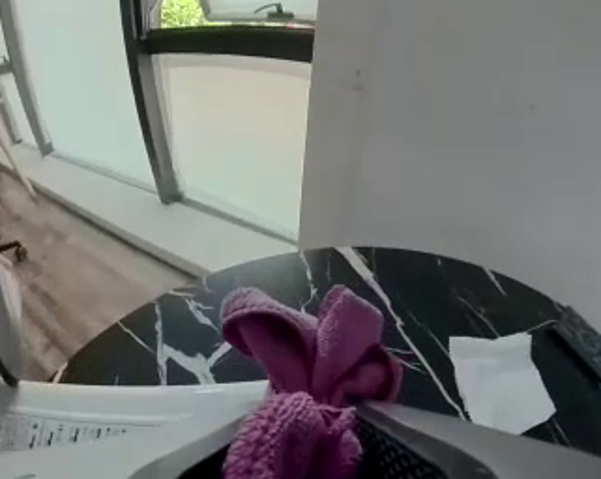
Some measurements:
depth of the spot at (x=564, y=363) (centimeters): 23.9
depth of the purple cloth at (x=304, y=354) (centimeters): 10.9
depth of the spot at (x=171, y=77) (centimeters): 109.3
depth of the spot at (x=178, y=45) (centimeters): 93.9
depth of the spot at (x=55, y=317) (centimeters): 101.9
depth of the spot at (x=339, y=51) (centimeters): 48.1
